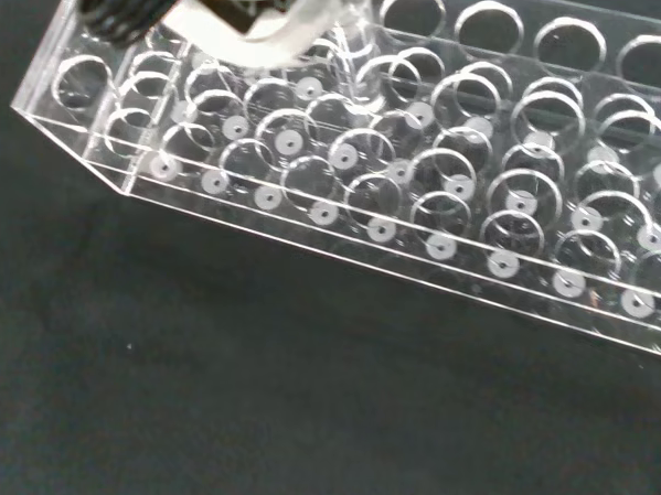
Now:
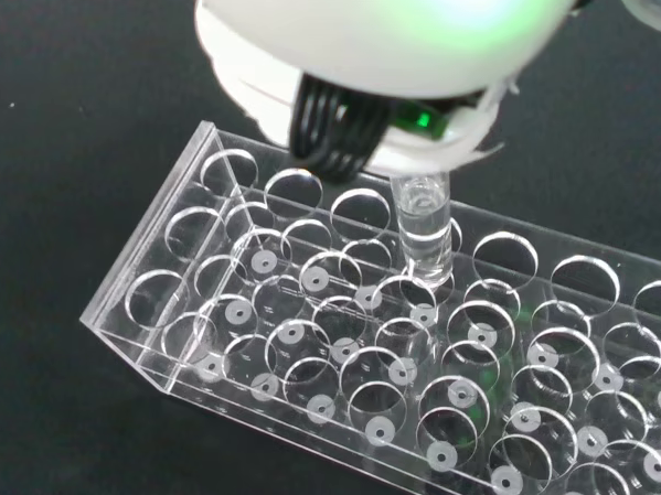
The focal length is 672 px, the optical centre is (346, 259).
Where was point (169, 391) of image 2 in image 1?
[128, 192]
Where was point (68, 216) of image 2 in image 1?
[13, 35]
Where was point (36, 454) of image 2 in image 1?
[12, 256]
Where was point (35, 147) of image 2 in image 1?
out of view
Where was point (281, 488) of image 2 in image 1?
[237, 269]
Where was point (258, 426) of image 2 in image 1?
[212, 217]
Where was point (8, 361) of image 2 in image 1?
out of view
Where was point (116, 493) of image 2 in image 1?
[88, 283]
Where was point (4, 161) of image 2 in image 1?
out of view
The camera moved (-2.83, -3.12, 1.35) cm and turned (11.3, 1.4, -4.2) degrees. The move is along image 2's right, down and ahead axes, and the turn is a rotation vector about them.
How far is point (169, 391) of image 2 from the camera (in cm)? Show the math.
Match in image 1: (128, 192)
Lens distortion: small
Corrected for the turn = (128, 192) rotated by (-11.3, -1.4, 4.2) degrees = (111, 308)
Parallax in y = 308 - 391 = -83 px
Pixels from centre = 308 - 259 = 49 px
Depth = (focal length · move down - pixels from centre · move ahead) / parallax = (672 · (-3.12) - 49 · 1.35) / (-83) = (-2096.64 - 66.15) / (-83) = -2162.79 / (-83) = 26.1 cm
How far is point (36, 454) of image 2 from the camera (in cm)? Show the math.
Match in image 1: (12, 256)
Lens distortion: small
Corrected for the turn = (12, 256) rotated by (-11.3, -1.4, 4.2) degrees = (-18, 365)
Parallax in y = 365 - 454 = -89 px
Pixels from centre = 365 - 259 = 106 px
Depth = (focal length · move down - pixels from centre · move ahead) / parallax = (672 · (-3.12) - 106 · 1.35) / (-89) = (-2096.64 - 143.1) / (-89) = -2239.74 / (-89) = 25.2 cm
